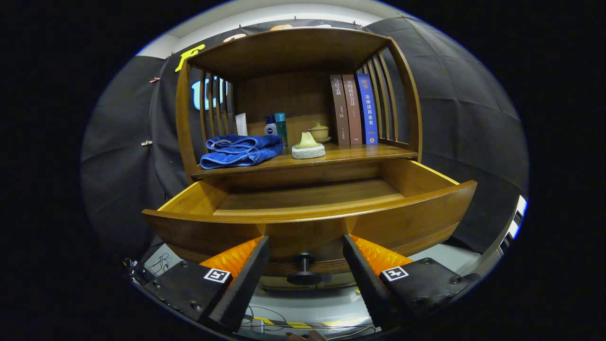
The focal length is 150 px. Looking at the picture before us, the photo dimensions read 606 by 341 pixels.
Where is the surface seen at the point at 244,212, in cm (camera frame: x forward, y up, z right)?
(34.3, -9.8, -15.1)

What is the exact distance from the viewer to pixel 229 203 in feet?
1.254

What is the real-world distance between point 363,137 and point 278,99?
38.0cm

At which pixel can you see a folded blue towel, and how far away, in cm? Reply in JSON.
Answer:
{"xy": [240, 150], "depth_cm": 32.5}

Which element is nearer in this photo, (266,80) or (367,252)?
(367,252)

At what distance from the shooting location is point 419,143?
0.854 feet

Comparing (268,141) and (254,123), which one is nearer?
(268,141)

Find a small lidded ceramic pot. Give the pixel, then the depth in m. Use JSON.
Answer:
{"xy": [319, 131], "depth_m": 0.504}

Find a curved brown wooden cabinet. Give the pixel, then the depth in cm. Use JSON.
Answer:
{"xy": [303, 141], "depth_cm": 32.2}

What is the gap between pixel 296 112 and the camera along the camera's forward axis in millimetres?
570

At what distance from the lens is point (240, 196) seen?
0.419m

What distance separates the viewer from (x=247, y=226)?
12.6cm

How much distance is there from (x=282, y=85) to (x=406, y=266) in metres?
0.690

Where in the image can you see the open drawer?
[312,209]

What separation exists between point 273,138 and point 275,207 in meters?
0.212

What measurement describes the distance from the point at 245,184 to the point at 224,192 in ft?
0.229

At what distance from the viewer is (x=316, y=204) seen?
351mm

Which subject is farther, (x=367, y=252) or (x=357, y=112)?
(x=357, y=112)

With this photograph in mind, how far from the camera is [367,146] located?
1.344 ft

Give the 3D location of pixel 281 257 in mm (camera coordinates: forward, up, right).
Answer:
(138, -95, -25)

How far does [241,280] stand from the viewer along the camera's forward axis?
6.4 centimetres
